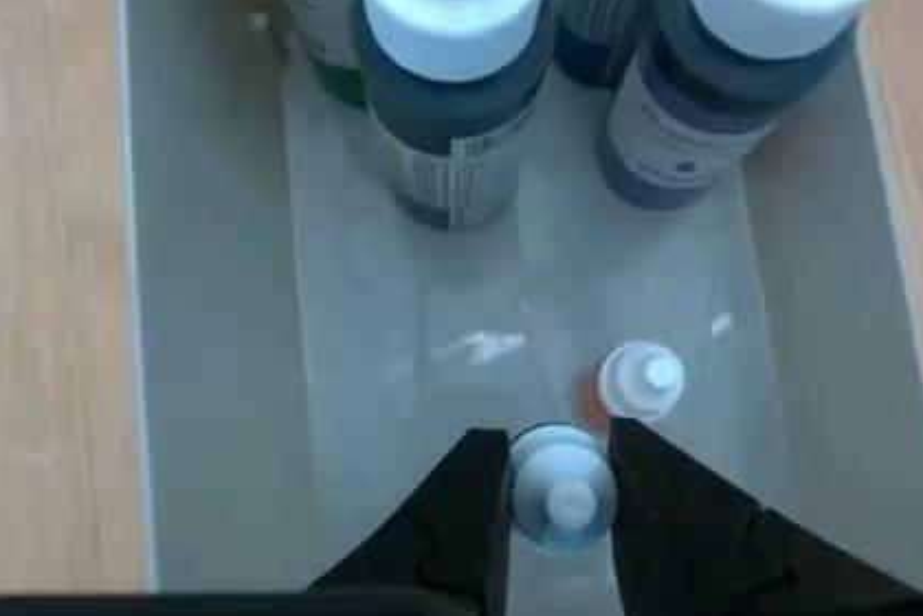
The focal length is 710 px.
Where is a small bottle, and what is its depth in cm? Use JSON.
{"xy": [451, 23], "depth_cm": 9.8}
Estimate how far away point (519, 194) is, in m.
0.20
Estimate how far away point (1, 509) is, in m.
0.18
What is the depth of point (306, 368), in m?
0.19
